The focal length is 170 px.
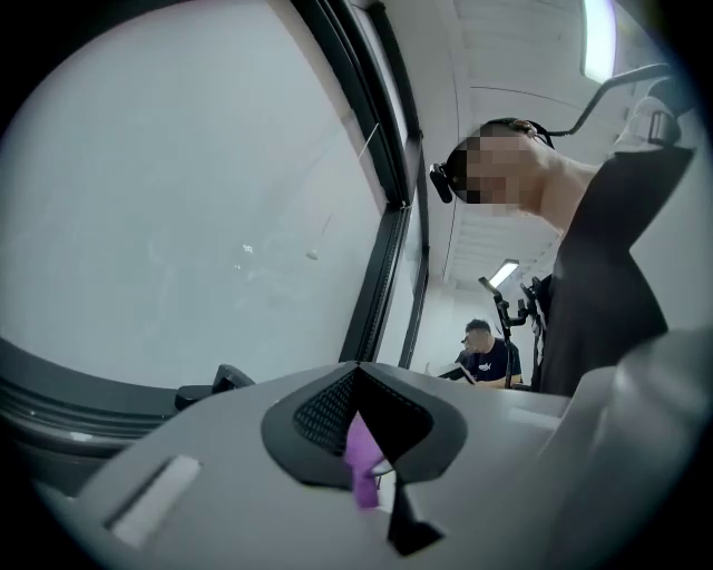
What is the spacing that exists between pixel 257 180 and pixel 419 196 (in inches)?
52.22

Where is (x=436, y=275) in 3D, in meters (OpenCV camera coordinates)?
(1.172, -0.110, 2.341)

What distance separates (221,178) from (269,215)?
90mm

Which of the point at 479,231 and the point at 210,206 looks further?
the point at 479,231

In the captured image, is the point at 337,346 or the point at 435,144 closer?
the point at 337,346

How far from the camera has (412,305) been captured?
178.6 centimetres

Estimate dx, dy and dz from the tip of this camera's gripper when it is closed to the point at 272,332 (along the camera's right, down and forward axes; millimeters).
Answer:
(-159, 36, 168)

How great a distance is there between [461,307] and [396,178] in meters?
2.329

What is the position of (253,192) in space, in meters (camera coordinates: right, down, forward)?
(-0.150, -0.133, 0.206)

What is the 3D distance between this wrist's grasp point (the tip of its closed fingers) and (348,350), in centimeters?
42.6

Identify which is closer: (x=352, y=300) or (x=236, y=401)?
(x=236, y=401)

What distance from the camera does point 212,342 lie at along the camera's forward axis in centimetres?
18.4

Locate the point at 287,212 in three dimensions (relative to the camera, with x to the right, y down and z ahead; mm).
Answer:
(-119, -123, 268)

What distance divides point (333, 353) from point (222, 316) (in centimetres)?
33.8

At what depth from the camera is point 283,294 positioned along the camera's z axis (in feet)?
0.951

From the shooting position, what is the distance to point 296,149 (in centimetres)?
24.8

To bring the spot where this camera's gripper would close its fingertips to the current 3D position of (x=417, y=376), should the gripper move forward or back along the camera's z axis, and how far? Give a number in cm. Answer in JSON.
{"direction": "back", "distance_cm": 2.9}

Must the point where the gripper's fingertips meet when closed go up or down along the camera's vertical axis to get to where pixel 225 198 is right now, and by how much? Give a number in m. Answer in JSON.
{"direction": "up", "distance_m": 0.164}

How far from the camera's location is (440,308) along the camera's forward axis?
2273 mm

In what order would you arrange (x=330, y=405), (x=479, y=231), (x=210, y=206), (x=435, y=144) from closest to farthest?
(x=330, y=405), (x=210, y=206), (x=435, y=144), (x=479, y=231)

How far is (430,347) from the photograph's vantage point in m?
2.148

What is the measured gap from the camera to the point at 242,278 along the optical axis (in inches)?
8.57

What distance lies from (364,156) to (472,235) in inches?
67.17

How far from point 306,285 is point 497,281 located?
2537mm

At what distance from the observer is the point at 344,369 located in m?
0.094

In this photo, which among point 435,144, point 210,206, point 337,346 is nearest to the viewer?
point 210,206

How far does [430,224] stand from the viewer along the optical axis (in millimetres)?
1552
